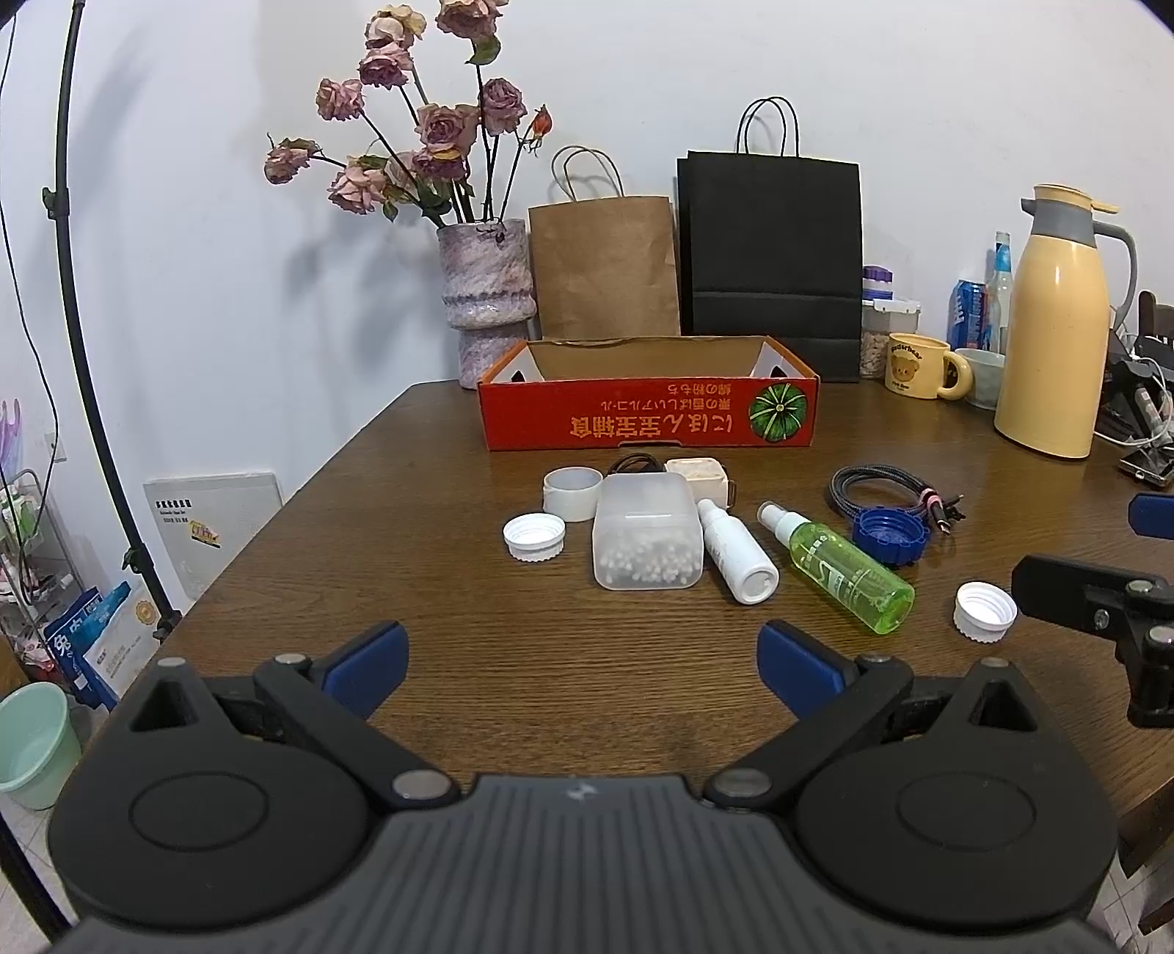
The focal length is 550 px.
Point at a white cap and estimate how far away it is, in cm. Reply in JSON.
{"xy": [534, 536], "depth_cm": 36.5}
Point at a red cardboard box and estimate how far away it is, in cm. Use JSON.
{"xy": [648, 423], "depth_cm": 52.5}
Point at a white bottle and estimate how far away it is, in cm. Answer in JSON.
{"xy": [736, 551], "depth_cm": 31.4}
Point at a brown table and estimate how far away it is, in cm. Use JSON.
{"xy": [456, 610], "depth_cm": 32.2}
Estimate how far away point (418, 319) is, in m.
0.851
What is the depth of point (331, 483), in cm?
51.1
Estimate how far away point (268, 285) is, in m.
0.819
